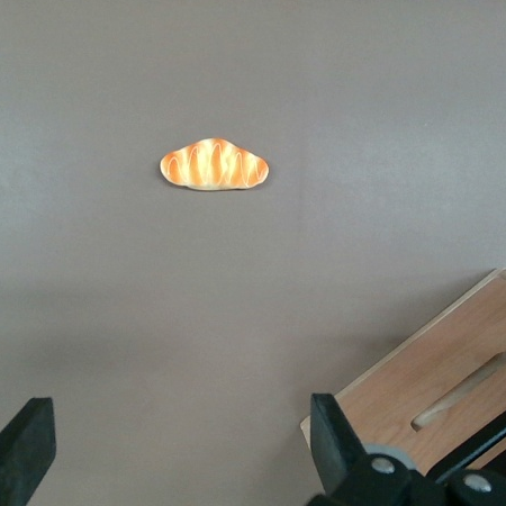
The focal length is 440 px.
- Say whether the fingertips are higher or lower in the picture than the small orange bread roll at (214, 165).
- lower
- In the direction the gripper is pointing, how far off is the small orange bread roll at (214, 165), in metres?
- 0.384 metres
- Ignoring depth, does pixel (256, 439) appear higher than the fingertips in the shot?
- no
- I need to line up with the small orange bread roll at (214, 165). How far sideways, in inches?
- 0.6 inches to the right
